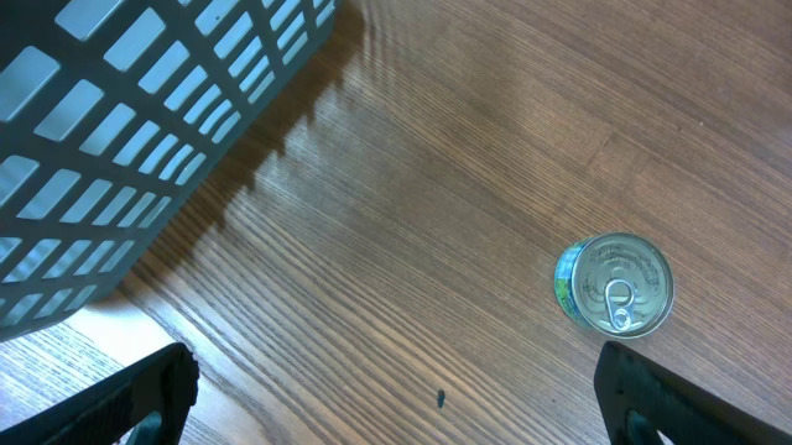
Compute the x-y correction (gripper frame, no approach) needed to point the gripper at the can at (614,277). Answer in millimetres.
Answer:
right by 156 millimetres, down by 88 millimetres
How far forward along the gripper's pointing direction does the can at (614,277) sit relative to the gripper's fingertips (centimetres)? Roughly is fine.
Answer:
around 17 centimetres
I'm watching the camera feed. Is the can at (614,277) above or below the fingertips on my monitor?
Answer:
above
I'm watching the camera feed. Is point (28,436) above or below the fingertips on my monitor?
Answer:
below
